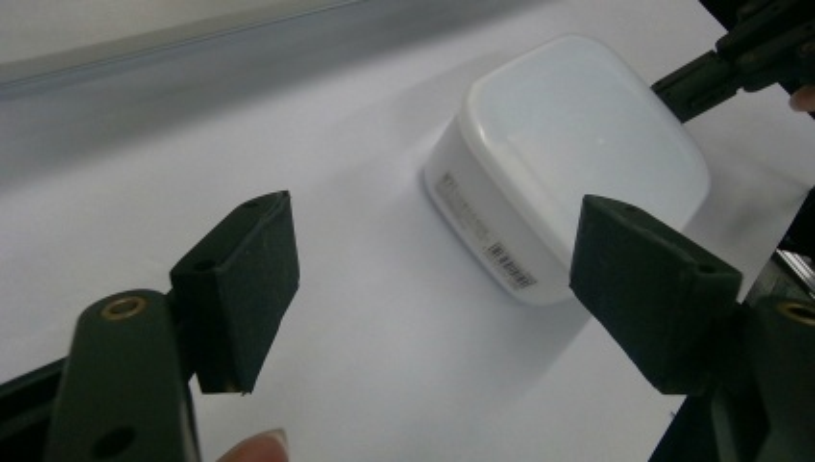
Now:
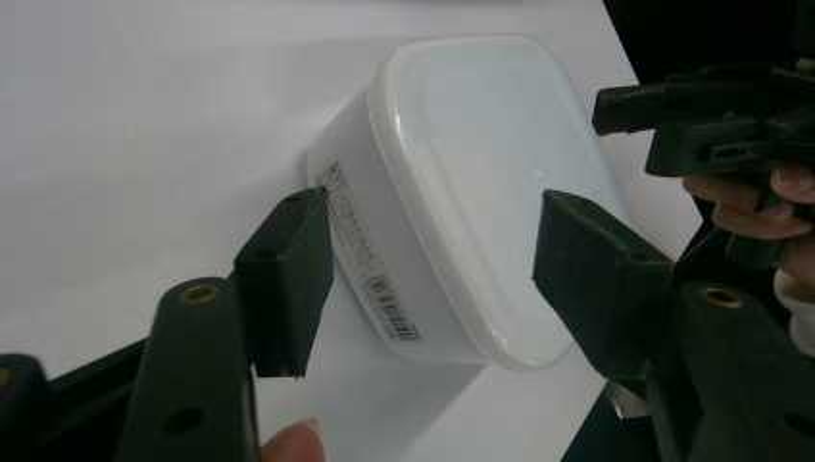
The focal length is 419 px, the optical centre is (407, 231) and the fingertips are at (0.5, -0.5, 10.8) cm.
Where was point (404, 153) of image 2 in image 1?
[492, 153]
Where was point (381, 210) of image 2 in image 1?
[485, 197]
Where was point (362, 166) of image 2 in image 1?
[466, 170]
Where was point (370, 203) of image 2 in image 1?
[476, 194]
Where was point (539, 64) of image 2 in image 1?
[591, 54]
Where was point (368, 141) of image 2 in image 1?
[465, 151]
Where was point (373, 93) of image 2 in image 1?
[462, 117]
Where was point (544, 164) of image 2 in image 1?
[612, 135]
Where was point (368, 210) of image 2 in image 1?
[477, 200]
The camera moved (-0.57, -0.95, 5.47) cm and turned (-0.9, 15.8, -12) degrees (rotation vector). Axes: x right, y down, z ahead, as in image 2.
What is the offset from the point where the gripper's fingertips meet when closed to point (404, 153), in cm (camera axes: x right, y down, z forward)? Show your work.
Same point in image 1: (492, 153)
Lens distortion: small
Without the rotation = (492, 153) rotated by (0.9, -15.8, 12) degrees = (391, 155)
Parallax in x = 391 - 404 = -13 px
Pixels from centre = 391 - 407 = -16 px
Depth = (focal length · move right - pixels from centre · move ahead) / parallax = (419 · (-0.57) - (-16) · 5.47) / (-13) = (-238.83 - (-87.52)) / (-13) = -151.31 / (-13) = 11.6 cm
Right of the camera = (x - centre x) · depth / focal length = (404 - 407) · 11.6 / 419 = -0.1 cm
Down from the camera = (y - centre y) · depth / focal length = (153 - 231) · 11.6 / 419 = -2.2 cm
Offset = (right, down, depth) - fingertips = (-0.1, -2.2, 11.6) - (0.5, -0.5, 10.8) = (-0.6, -1.7, 0.8) cm
Between the fingers? maybe
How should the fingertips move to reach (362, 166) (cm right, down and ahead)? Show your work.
Same point in image 1: (466, 170)
Lens distortion: small
Without the rotation = (466, 170) rotated by (0.9, -15.8, 12) degrees = (363, 165)
Parallax in x = 363 - 362 = 1 px, too small to triangulate
Depth ≈ 12.7 cm
Right of the camera = (x - centre x) · depth / focal length = (362 - 407) · 12.7 / 419 = -1.4 cm
Down from the camera = (y - centre y) · depth / focal length = (166 - 231) · 12.7 / 419 = -2.0 cm
Offset = (right, down, depth) - fingertips = (-1.4, -2.0, 12.7) - (0.5, -0.5, 10.8) = (-1.9, -1.5, 1.9) cm
Between the fingers? no
